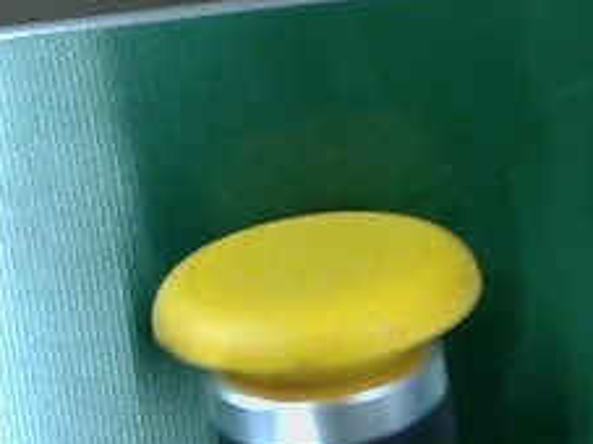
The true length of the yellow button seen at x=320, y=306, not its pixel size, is 4 cm.
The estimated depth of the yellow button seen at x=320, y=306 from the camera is 14 cm.
